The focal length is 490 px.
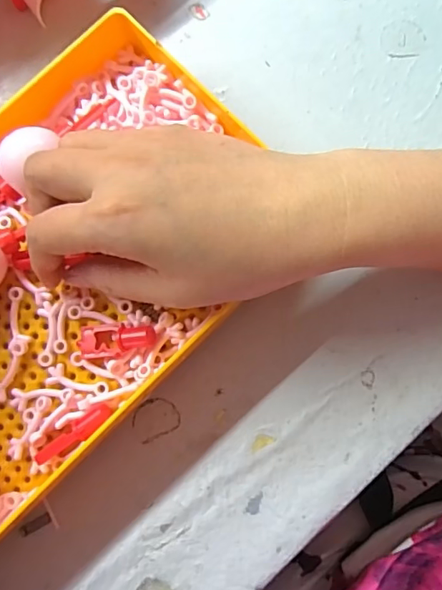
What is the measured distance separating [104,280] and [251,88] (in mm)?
139

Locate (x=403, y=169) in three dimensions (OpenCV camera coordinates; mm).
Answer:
(73, -50, 186)

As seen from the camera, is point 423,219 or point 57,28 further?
point 57,28

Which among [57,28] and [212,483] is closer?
[212,483]

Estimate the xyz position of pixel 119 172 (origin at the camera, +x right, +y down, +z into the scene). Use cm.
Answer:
(-3.8, -4.7, 19.2)

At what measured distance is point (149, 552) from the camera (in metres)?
0.256

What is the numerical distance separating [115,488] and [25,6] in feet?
0.891

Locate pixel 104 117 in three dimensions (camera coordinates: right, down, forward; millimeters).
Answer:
(-58, -90, 253)

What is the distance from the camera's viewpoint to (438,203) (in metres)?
0.181

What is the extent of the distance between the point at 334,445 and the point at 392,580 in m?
0.083

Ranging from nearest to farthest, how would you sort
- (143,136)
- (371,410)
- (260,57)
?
1. (143,136)
2. (371,410)
3. (260,57)

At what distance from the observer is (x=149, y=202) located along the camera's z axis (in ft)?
0.607

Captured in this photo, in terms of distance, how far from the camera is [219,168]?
7.60 inches

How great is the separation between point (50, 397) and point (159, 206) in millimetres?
124

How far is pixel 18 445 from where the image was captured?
0.252 meters

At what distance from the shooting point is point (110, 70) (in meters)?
0.264

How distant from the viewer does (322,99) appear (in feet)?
0.883

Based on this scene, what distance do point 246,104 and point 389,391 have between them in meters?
0.176

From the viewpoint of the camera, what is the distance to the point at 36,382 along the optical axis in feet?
0.855

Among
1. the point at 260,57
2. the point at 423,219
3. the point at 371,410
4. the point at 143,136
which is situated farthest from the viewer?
the point at 260,57

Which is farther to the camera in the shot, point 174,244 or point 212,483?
point 212,483

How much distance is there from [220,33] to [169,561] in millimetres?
286

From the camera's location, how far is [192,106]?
0.248m
